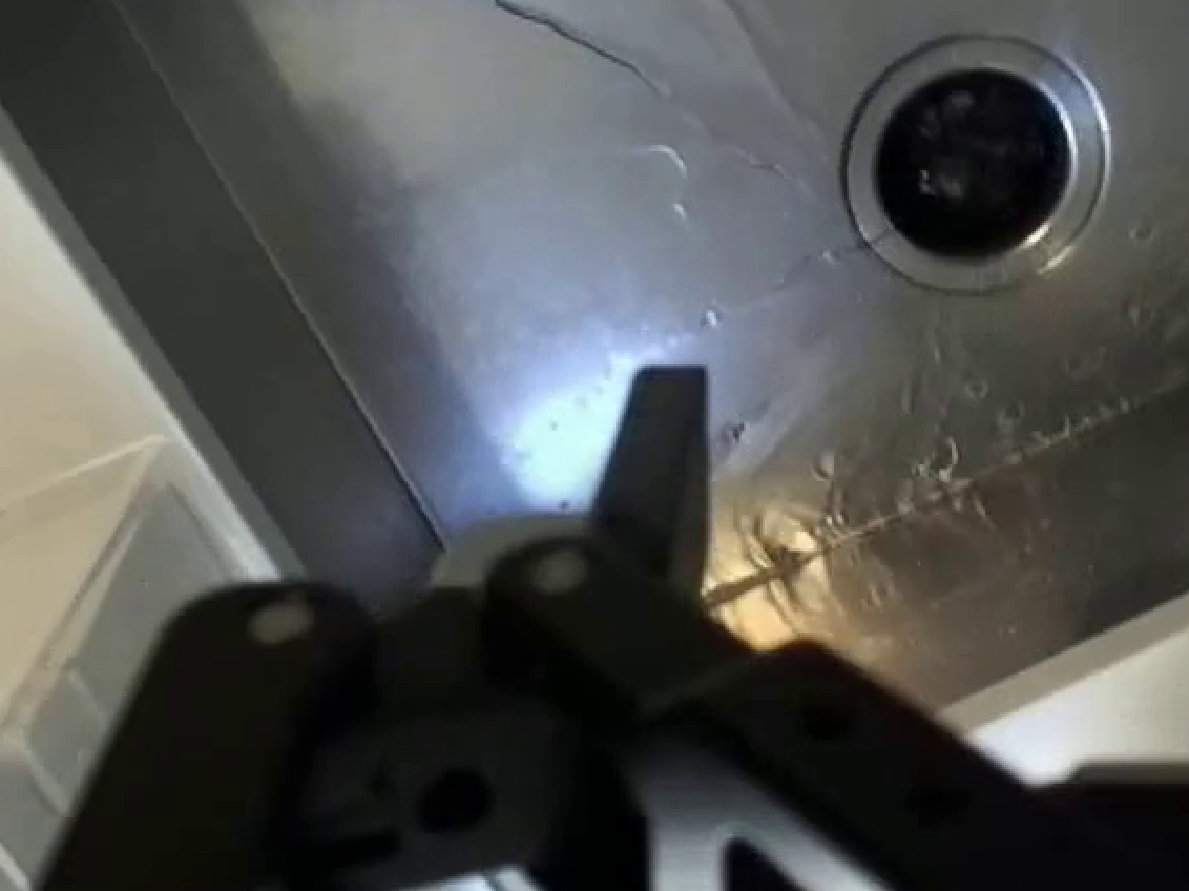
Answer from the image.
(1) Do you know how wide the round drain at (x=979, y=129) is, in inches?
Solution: ~4.5 in
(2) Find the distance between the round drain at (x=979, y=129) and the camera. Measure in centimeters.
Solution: ~66.6 cm
